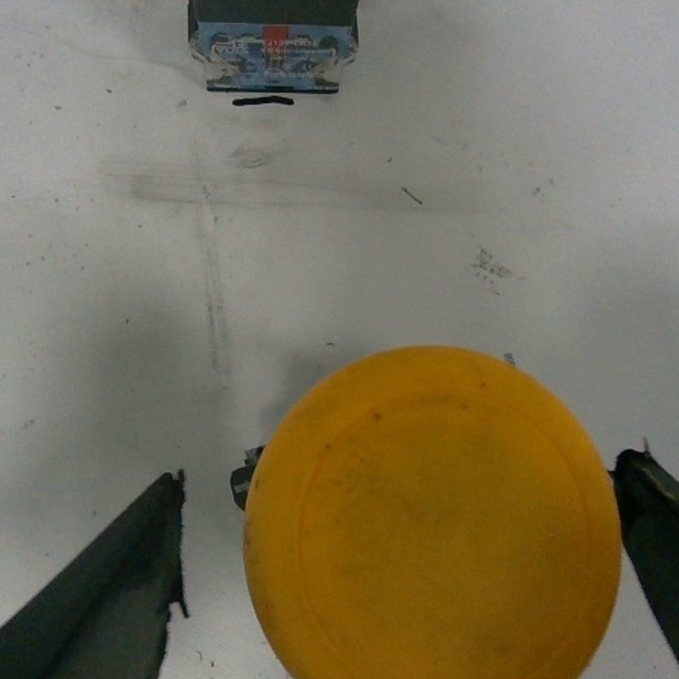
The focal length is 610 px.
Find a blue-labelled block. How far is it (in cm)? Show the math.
Position in the image: (271, 47)
Edges: (187, 31), (357, 31)
Size in the image = 357 - 187 = 170 px
Physical size ~ 3.6 cm
Distance = focal length * physical size / size in the image = 610 * 3.6 / 170 = 12.9 cm
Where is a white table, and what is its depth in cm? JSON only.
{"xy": [22, 274], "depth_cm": 13.7}
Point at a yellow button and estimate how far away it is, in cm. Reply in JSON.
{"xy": [430, 524], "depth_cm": 7.3}
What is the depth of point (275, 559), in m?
0.07
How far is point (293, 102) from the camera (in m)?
0.15
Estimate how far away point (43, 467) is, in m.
0.13
